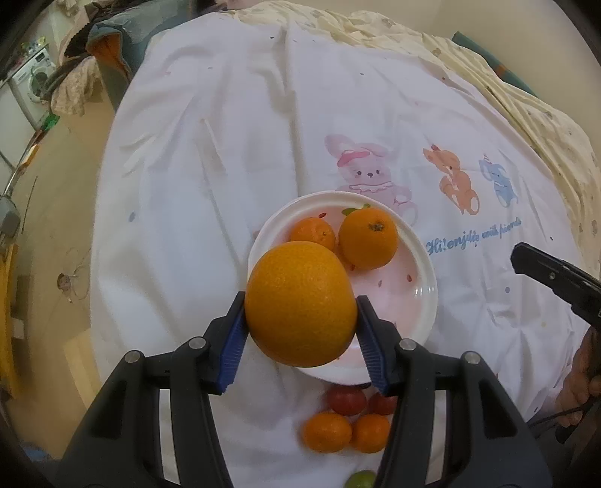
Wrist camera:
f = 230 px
Operator: To find the plate at (401,290) in a copy of this photo flipped top-to-bottom, should you look on the right or left?
Robot: right
Operator: Which way should the gripper drift, left or right, to bump into the plate at (401,290)?
Robot: right
